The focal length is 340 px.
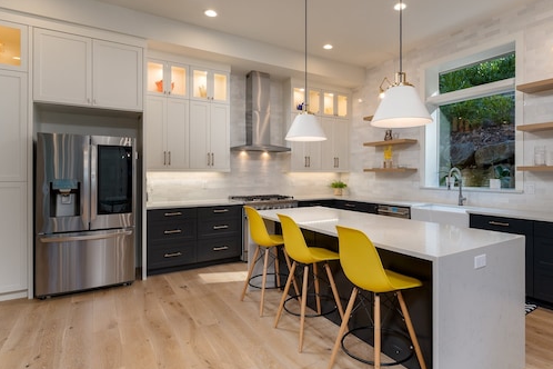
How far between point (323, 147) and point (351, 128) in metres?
0.73

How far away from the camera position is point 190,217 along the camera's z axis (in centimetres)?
442

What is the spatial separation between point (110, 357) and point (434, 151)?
4.58m

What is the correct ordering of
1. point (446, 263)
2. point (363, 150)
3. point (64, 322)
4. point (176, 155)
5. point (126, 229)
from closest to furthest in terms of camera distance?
1. point (446, 263)
2. point (64, 322)
3. point (126, 229)
4. point (176, 155)
5. point (363, 150)

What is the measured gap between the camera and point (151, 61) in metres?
4.44

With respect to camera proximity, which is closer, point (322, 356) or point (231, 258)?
point (322, 356)

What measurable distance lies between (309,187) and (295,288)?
3.06 meters

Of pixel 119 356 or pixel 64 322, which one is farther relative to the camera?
pixel 64 322

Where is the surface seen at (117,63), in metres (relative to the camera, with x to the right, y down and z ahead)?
(-1.78, -1.36, 3.88)

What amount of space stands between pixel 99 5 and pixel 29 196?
215 cm

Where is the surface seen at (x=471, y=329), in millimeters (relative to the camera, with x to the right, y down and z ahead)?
(1020, 756, 1702)

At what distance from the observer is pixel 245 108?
5.35m

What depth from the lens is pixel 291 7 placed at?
3756 millimetres

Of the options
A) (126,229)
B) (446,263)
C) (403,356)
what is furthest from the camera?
(126,229)

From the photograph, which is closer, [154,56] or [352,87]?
[154,56]

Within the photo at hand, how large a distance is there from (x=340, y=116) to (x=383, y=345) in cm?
441

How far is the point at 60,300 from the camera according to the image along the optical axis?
3.48 metres

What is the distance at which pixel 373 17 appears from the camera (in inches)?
155

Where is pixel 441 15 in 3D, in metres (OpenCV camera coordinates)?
(1.94, -1.99, 3.83)

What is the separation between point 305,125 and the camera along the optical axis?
312 centimetres

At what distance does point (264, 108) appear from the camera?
524 cm

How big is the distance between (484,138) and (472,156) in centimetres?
28

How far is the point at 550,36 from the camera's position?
3326mm
